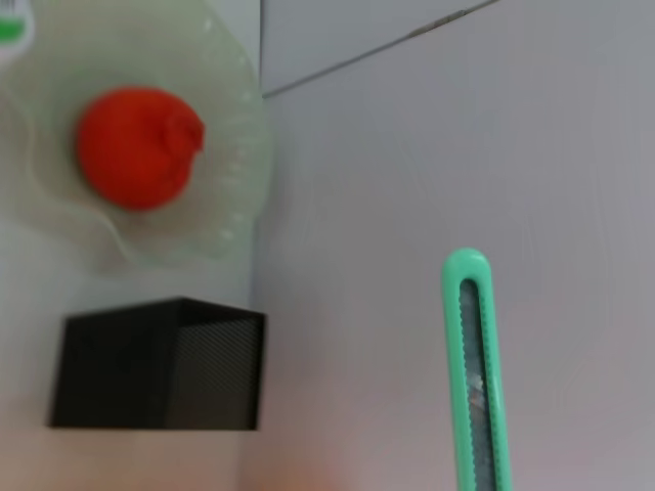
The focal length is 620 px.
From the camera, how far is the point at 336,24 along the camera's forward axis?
55.3 cm

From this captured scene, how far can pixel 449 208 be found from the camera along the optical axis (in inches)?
17.27

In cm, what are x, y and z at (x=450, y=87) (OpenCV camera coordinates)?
(8.6, -11.8, 46.1)

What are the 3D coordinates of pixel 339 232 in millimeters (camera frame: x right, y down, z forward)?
(4, -11, 495)

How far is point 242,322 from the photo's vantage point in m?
0.390

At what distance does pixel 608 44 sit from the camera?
1.299ft

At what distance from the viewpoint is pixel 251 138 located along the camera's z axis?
502 mm

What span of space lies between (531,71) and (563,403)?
220mm

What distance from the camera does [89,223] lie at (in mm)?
423

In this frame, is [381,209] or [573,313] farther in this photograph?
[381,209]

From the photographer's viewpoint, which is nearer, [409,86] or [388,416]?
[388,416]

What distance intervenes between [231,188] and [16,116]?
157 mm

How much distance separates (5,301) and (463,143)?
0.314 m

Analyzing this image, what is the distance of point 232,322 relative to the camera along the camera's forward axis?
1.269ft

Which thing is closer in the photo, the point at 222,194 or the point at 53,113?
the point at 53,113

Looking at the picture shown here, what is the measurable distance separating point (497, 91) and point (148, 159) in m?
0.242

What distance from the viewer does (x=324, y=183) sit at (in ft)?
1.695

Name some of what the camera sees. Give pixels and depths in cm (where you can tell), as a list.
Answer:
- knife (472, 378)
- pen holder (159, 364): 32.9 cm
